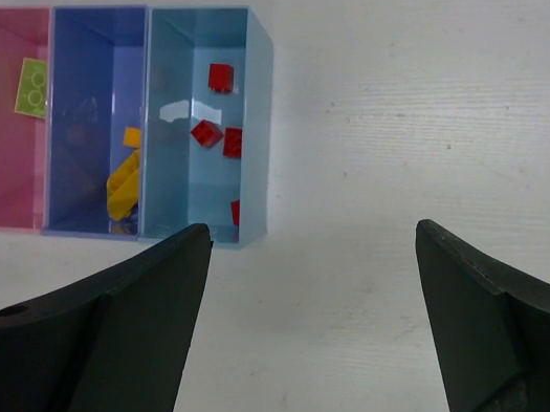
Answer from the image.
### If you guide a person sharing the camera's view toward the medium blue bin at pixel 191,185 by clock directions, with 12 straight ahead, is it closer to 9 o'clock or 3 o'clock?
9 o'clock

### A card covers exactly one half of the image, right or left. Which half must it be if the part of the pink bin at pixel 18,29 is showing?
right

